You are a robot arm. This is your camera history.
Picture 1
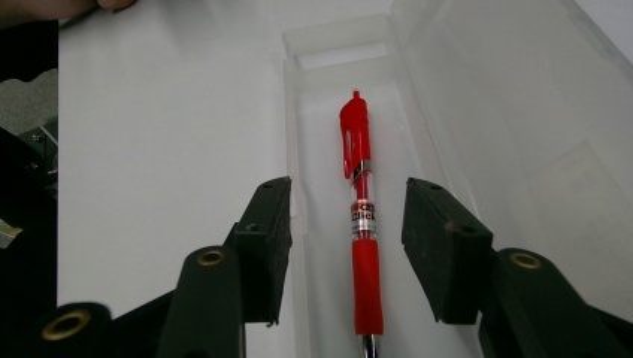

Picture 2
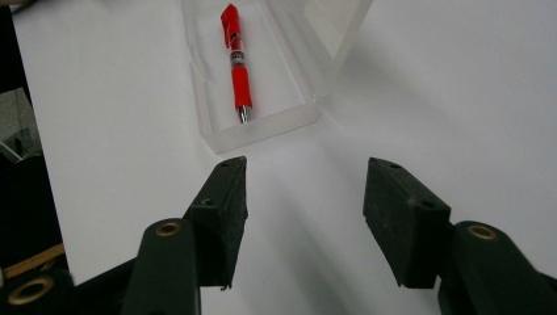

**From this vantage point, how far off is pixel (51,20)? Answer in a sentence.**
The estimated depth of pixel (51,20) from the camera is 32.1 centimeters.

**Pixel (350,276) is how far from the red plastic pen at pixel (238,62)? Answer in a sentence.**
As the crow flies, the red plastic pen at pixel (238,62) to pixel (350,276) is 15.9 centimeters.

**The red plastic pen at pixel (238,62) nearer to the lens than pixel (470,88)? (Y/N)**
N

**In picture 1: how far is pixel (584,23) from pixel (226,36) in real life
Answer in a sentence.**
The real-world distance between pixel (226,36) and pixel (584,23) is approximately 25.1 centimeters.

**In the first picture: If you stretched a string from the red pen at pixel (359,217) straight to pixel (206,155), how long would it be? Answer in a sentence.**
The estimated distance from pixel (206,155) to the red pen at pixel (359,217) is 10.4 centimeters.

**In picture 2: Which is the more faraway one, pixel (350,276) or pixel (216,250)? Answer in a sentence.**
Between pixel (216,250) and pixel (350,276), the one that lies farther from the camera is pixel (350,276).

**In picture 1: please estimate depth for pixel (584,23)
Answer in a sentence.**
The distance from the camera to pixel (584,23) comes out to 21.0 centimeters.

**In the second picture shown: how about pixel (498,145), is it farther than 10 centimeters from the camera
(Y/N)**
Y

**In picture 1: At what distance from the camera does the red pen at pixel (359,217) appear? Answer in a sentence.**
The range from the camera to the red pen at pixel (359,217) is 15.0 centimeters.

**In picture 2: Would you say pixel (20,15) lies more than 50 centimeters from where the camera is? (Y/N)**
N

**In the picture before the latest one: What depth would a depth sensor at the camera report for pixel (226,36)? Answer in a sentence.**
In camera coordinates, pixel (226,36) has a depth of 25.8 centimeters.

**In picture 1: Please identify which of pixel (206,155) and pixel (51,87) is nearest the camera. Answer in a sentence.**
Measured from the camera, the closer of pixel (206,155) and pixel (51,87) is pixel (206,155).

